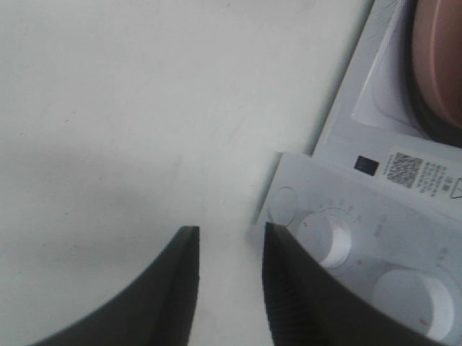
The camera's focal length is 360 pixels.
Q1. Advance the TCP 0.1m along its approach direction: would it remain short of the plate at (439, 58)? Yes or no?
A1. yes

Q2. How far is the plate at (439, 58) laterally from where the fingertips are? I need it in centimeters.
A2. Approximately 19.1cm right.

